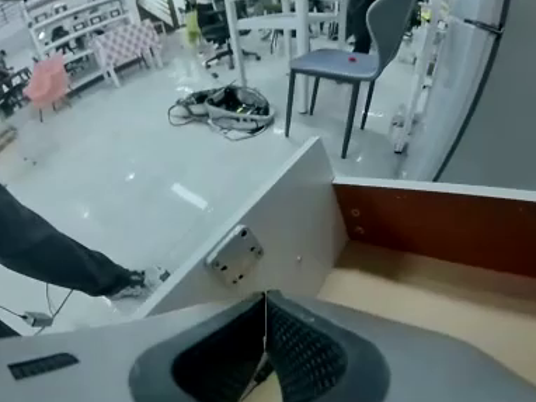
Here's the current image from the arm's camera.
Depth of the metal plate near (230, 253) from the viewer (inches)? 5.9
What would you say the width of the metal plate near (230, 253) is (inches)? 1.6
